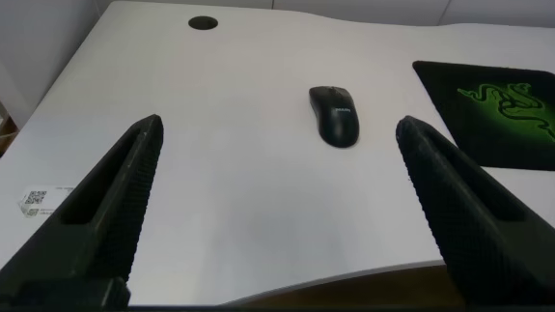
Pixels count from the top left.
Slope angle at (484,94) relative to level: 0 degrees
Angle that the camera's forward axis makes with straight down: 41 degrees
